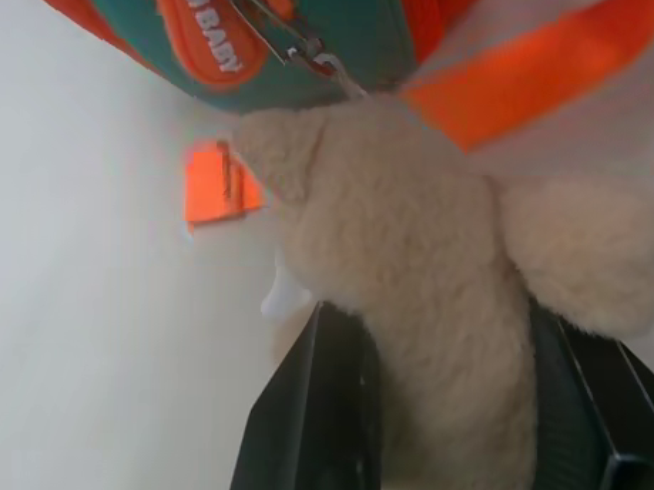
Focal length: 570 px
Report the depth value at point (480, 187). Point (480, 187) has a depth from the camera of 8.2cm.
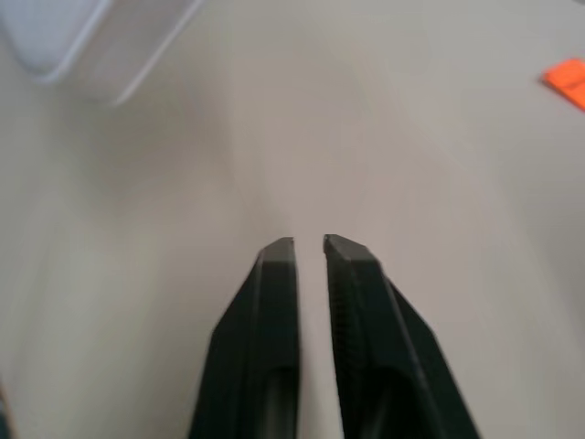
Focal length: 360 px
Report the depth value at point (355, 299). Point (355, 299) has a depth from the camera of 6.6cm.
